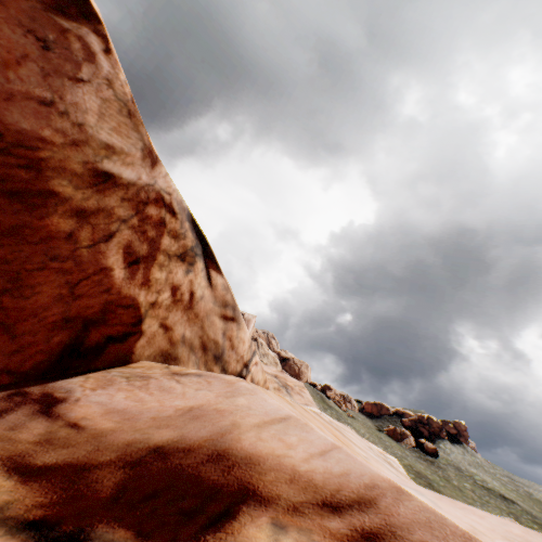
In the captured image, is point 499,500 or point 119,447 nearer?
point 119,447

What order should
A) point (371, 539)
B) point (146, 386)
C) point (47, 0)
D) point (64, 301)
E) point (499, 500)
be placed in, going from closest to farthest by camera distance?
point (371, 539) < point (146, 386) < point (64, 301) < point (47, 0) < point (499, 500)

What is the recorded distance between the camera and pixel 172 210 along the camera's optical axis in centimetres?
753

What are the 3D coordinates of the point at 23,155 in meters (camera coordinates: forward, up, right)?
(5.23, 1.81, -3.86)

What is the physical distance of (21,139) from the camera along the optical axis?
207 inches

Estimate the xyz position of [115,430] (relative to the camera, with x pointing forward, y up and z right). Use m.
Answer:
(4.09, -1.86, -1.83)

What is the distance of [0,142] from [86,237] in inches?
72.1

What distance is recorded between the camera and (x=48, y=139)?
18.2 feet

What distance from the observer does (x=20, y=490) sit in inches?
115

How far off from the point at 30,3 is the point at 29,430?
24.0 feet

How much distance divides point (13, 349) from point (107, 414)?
85.0 inches

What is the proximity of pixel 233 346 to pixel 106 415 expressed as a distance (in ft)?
15.0

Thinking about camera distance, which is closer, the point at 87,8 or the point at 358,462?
the point at 358,462

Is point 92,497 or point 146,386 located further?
point 146,386

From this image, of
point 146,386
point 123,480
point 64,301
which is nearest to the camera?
point 123,480

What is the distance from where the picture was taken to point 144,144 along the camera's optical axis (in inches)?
271

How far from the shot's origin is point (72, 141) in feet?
19.1

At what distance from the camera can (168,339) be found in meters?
7.04

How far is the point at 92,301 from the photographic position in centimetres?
610

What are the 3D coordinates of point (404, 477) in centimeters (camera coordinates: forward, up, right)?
(856, -490, 317)

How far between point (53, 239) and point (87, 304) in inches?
48.8

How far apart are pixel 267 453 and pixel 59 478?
191 centimetres

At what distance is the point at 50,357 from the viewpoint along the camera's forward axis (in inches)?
224
